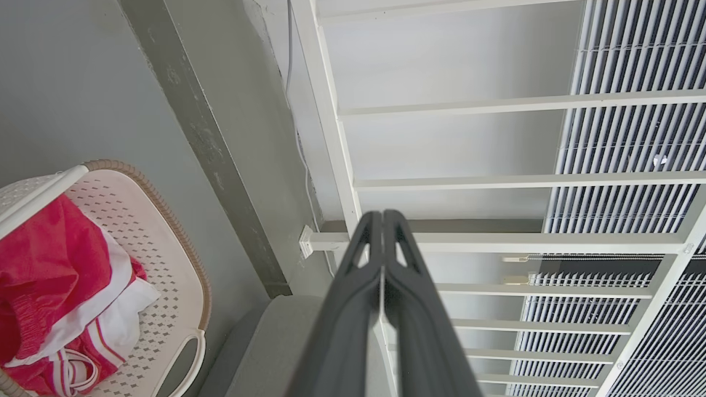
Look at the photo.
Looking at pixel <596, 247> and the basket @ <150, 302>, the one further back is pixel <596, 247>.
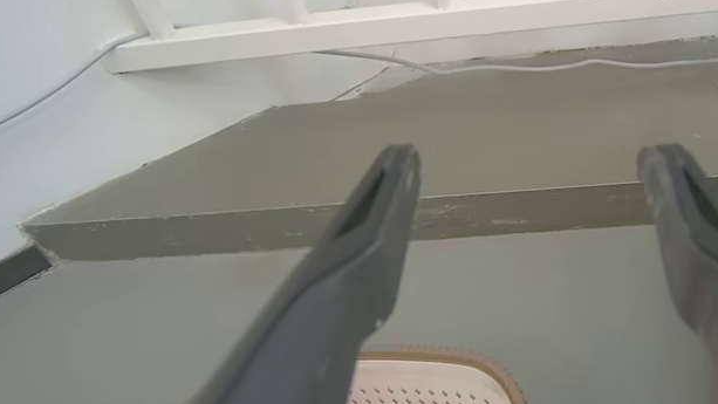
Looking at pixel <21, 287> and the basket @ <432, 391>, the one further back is pixel <21, 287>.
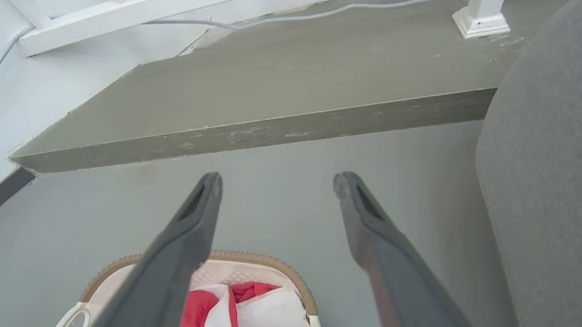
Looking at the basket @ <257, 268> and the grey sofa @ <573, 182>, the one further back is the basket.
